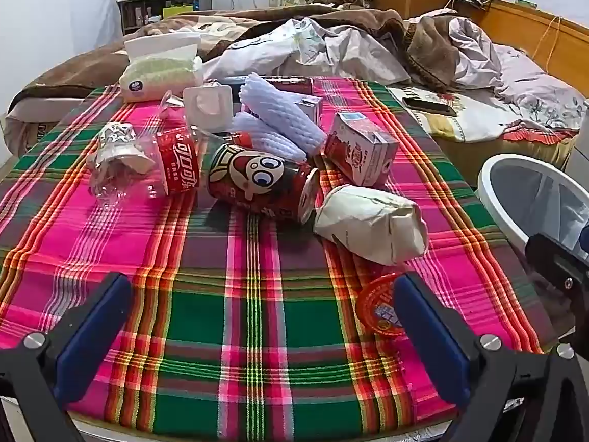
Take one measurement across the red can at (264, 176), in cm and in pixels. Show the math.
Physical span ≈ 4.9 cm
Endpoints: (254, 212), (271, 154)
Span in pixels = √((271 - 254)² + (212 - 154)²) = 60 px
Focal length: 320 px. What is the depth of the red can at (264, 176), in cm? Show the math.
Depth = focal length · physical span / span in pixels = 320 · 4.9 / 60 = 26.1 cm
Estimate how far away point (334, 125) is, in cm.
32.3
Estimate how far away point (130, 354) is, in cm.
16.2
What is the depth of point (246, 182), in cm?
24.8
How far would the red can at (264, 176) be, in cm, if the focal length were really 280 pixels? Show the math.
Depth = focal length · physical span / span in pixels = 280 · 4.9 / 60 = 22.9 cm
